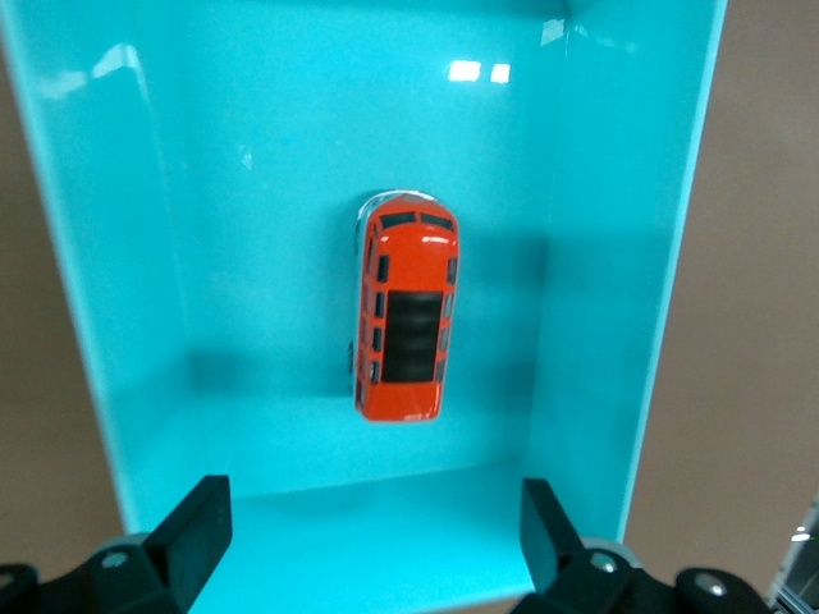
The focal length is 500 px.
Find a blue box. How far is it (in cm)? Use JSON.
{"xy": [211, 137], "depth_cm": 24.9}
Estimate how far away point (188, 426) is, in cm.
27.4
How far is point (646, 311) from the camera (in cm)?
22.1
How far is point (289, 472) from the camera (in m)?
0.325
